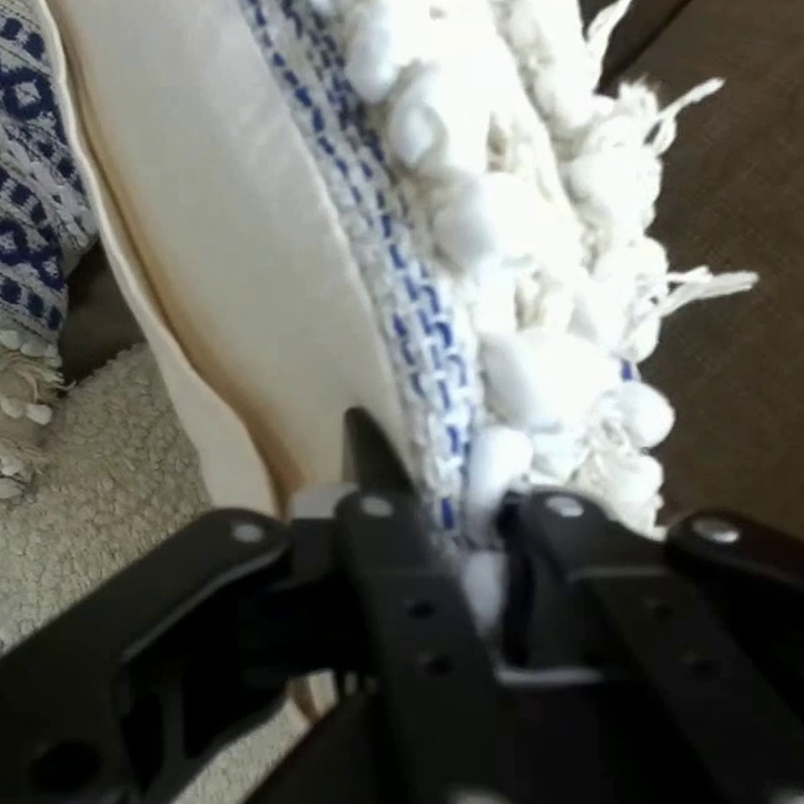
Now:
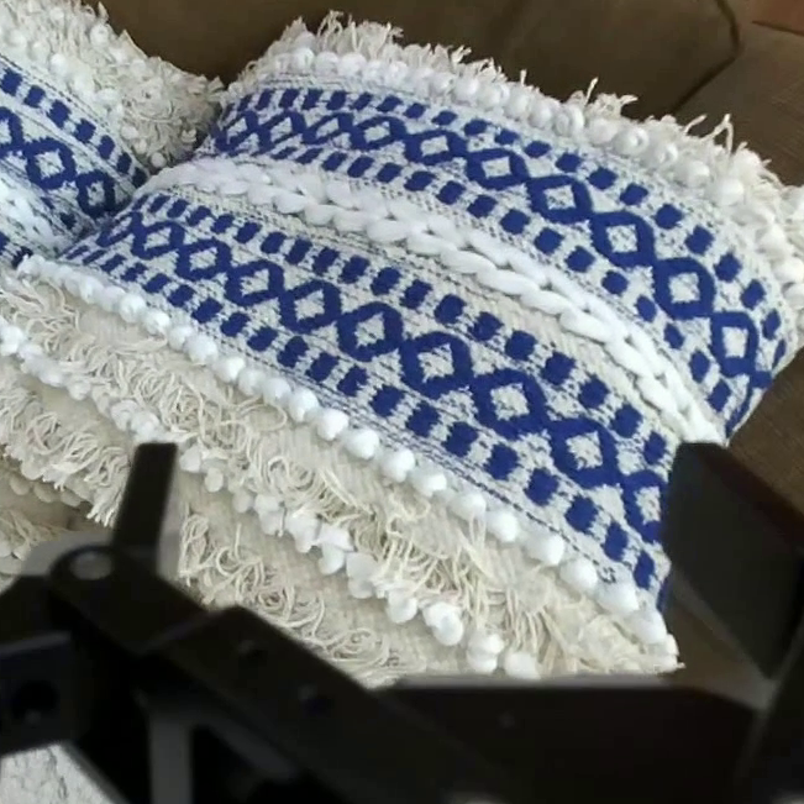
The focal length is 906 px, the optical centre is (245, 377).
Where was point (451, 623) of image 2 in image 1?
hidden
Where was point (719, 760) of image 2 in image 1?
on the gripper
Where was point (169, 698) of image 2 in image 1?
on the gripper
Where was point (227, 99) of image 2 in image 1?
hidden
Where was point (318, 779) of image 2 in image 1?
on the gripper
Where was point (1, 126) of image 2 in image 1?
out of view
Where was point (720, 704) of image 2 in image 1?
on the gripper
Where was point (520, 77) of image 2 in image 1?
out of view
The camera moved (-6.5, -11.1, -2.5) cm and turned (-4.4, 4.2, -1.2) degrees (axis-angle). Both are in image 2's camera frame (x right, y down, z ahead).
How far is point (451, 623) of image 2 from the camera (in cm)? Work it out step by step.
Same point in image 1: hidden, so can't triangulate
Depth ≈ 35.9 cm
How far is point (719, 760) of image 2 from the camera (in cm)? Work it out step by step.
Same point in image 1: it moves with the camera, so can't triangulate
Depth ≈ 8.4 cm
